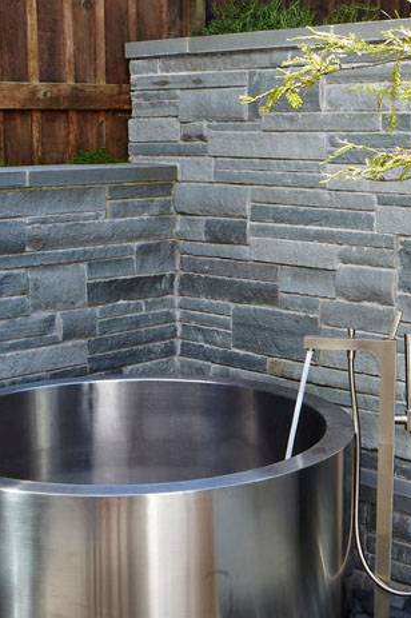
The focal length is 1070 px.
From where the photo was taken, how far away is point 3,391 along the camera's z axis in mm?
3004

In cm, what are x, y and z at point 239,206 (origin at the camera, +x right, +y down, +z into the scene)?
(11, -33, 346)

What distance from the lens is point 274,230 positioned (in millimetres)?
3367

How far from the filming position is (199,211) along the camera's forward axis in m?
3.60

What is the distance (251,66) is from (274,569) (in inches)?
64.4

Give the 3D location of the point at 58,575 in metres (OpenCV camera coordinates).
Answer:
(-0.32, 0.57, 2.28)

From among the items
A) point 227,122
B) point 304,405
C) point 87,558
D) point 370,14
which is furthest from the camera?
point 370,14

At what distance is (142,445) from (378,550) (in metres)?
0.85

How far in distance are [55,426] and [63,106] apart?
3.73 feet

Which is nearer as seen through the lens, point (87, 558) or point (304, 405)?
point (87, 558)

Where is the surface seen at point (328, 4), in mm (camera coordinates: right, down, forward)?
(499, -1228, 4325)

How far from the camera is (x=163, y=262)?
3.66 m

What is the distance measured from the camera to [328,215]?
319 centimetres

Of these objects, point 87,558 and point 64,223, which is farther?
point 64,223

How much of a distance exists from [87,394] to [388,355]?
99cm

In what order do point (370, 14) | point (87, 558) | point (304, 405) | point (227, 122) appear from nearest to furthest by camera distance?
point (87, 558)
point (304, 405)
point (227, 122)
point (370, 14)

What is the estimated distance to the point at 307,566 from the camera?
2.49 metres

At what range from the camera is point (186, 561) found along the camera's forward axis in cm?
229

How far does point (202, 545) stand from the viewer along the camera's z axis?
7.54ft

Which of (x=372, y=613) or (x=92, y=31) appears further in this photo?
(x=92, y=31)

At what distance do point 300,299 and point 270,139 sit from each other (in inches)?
19.9

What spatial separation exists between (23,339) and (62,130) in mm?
797

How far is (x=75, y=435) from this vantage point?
10.3 ft
